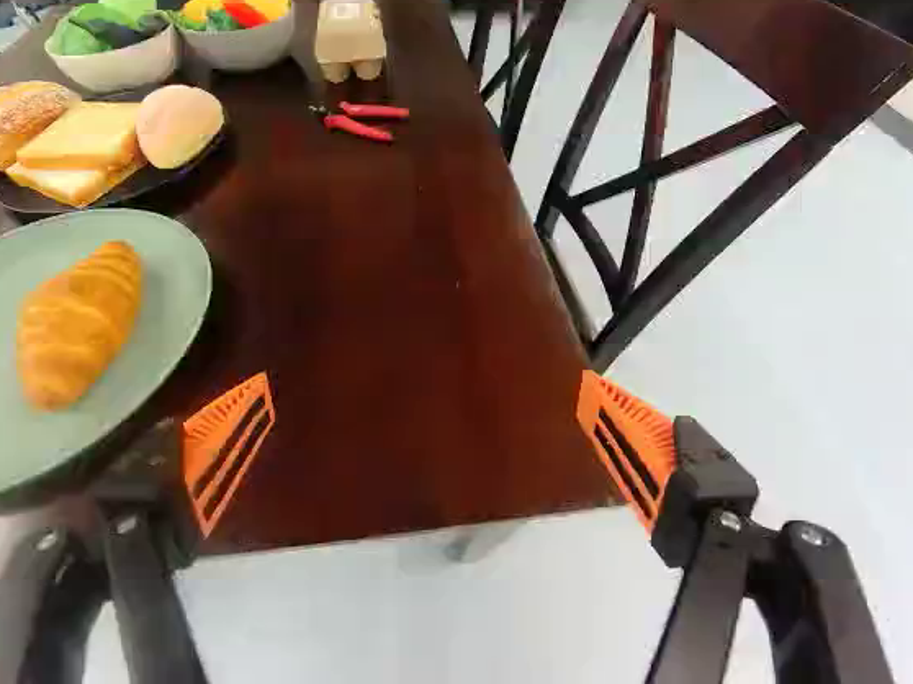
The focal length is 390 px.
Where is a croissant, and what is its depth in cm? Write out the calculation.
Location: (79, 329)
Edges: (23, 385), (133, 251)
Size in the image = sqrt((133 - 23)^2 + (385 - 251)^2) = 173 px
True size ≈ 11.9 cm
Depth = focal length * true size / size in the image = 390 * 11.9 / 173 = 26.8 cm
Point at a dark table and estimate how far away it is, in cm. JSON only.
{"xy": [375, 293], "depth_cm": 31.8}
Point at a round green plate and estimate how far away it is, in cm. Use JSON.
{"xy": [161, 375], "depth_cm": 25.5}
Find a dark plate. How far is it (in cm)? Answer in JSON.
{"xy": [151, 182], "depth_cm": 39.0}
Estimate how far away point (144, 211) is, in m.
0.35
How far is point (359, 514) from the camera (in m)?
0.22
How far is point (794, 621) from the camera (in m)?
0.09
